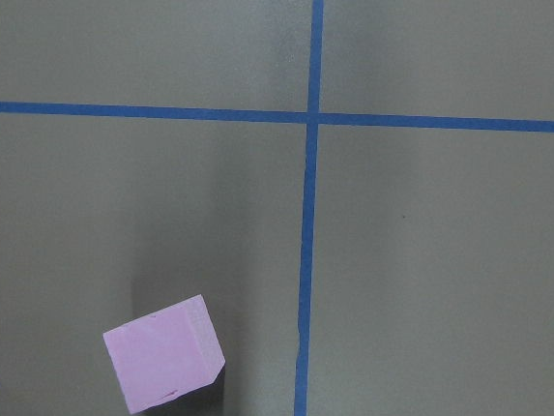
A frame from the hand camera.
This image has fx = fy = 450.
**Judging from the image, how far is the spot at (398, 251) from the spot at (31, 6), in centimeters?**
approx 40 centimeters

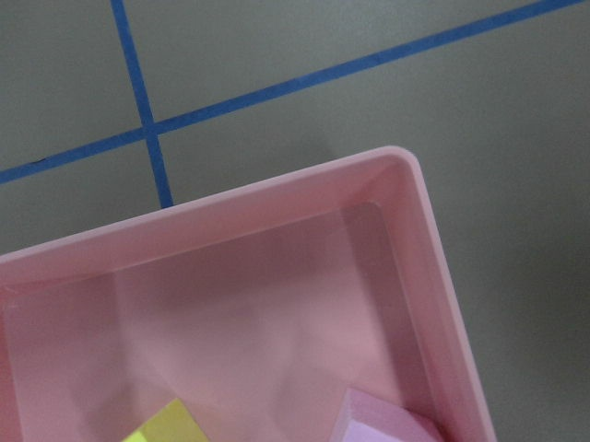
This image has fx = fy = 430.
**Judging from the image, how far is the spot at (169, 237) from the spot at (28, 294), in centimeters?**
approx 15 centimeters

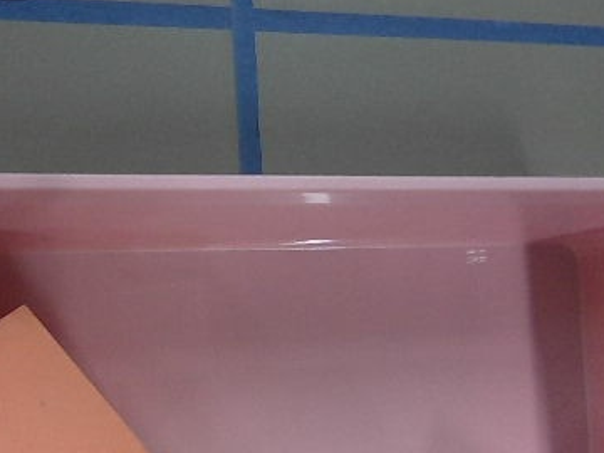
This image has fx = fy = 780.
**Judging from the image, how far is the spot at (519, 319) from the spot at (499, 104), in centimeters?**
approx 10 centimeters

